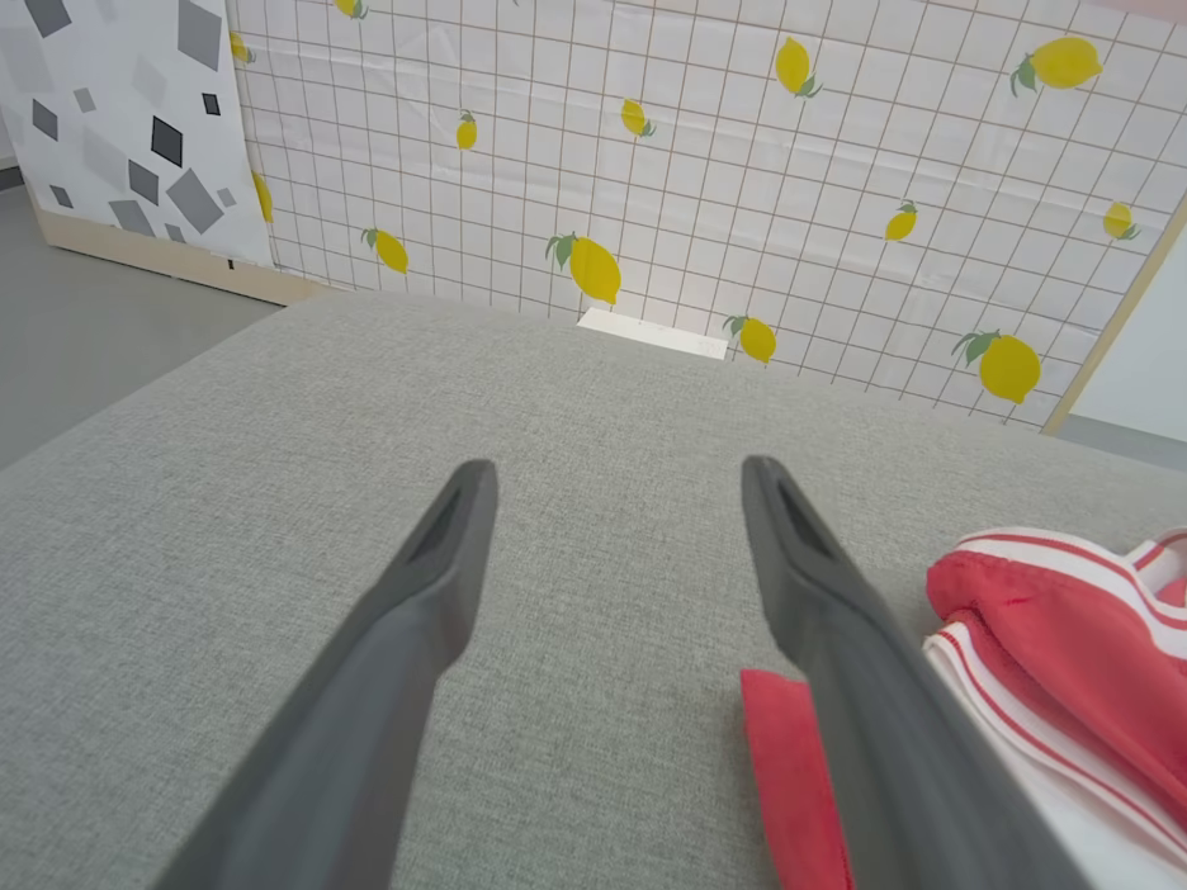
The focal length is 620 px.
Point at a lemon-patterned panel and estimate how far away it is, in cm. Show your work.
Location: (674, 154)
Edges: (247, 48), (1159, 235)
Apparent span = √((1159 - 247)² + (235 - 48)²) = 931 px
Physical span ≈ 120.3 cm
Depth = focal length · physical span / apparent span = 620 · 120.3 / 931 = 80.1 cm
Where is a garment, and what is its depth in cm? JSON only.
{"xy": [1115, 634], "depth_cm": 16.3}
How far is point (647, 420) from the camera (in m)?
0.324
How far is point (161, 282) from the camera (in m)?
1.145
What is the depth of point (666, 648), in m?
0.211
